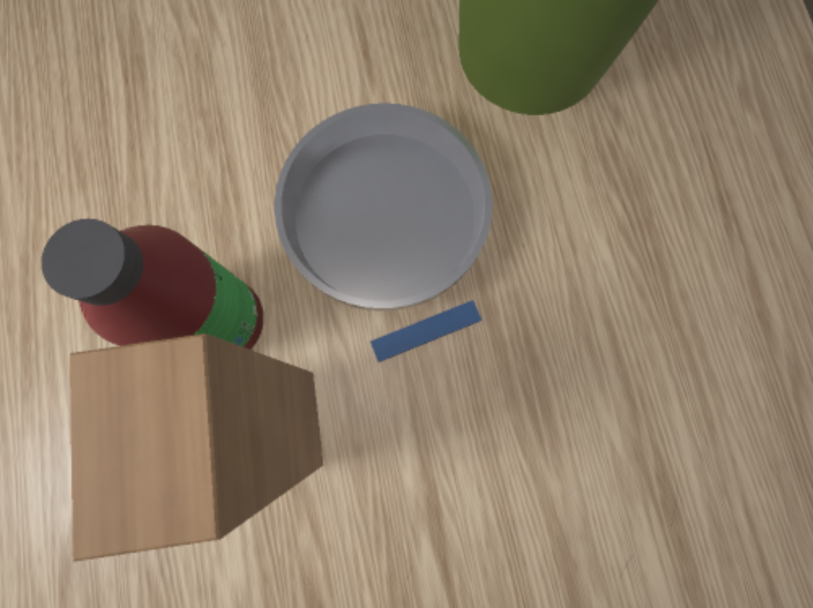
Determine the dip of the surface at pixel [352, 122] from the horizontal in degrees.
83°
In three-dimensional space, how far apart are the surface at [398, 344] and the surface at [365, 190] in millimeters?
101 millimeters
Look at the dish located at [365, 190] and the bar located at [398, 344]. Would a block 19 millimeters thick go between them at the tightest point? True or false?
false
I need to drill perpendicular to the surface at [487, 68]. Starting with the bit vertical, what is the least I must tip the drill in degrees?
85°
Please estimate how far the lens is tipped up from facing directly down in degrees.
12°
